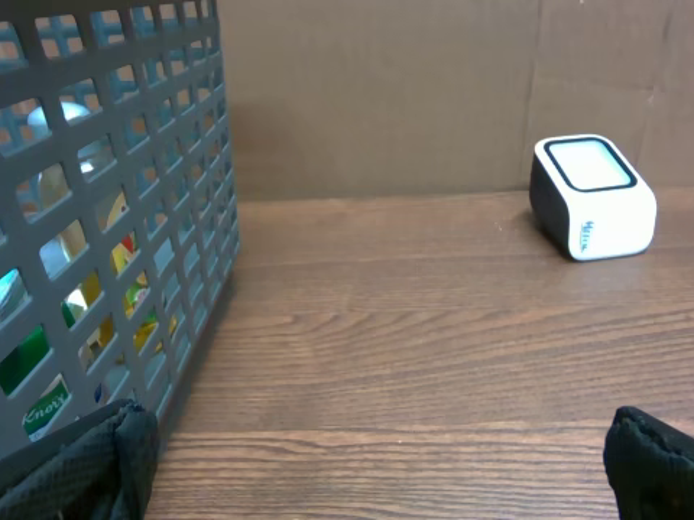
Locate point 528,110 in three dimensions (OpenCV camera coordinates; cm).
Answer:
(22.1, -18.2, 55.7)

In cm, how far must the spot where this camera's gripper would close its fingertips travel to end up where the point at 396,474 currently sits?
19.8

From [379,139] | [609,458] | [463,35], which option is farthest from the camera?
[379,139]

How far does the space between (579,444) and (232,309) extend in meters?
0.29

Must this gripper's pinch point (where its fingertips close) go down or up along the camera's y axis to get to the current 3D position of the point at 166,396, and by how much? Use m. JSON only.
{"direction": "down", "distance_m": 0.044}

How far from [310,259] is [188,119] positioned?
8.99 inches

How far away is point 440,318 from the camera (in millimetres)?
389

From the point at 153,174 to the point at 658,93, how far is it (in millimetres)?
568

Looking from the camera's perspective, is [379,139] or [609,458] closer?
[609,458]

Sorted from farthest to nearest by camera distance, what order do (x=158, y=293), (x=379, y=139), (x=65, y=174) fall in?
1. (x=379, y=139)
2. (x=158, y=293)
3. (x=65, y=174)

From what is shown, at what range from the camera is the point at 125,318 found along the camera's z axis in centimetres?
22.1

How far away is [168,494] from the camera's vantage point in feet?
0.90

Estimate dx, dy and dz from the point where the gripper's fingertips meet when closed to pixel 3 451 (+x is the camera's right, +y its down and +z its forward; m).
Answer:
(-0.110, 0.024, 0.054)

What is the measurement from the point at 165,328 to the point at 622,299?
1.174 ft

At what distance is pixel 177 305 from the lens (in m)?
0.28

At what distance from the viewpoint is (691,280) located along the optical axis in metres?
0.40

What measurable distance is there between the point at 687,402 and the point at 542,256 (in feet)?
0.64

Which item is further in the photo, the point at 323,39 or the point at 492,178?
the point at 492,178

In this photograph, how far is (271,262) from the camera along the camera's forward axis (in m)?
0.50

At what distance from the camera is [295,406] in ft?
1.05

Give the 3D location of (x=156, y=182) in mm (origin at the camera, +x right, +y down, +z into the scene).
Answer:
(-99, -40, 252)

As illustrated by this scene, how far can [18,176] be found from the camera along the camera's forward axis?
0.502 ft

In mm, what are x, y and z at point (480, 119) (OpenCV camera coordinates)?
(165, -173, 568)

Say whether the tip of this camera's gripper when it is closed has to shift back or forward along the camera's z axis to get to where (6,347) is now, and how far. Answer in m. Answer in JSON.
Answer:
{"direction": "forward", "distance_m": 0.055}

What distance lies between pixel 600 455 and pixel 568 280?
0.19 meters

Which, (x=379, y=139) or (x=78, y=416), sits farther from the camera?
(x=379, y=139)

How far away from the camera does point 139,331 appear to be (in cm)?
24.6
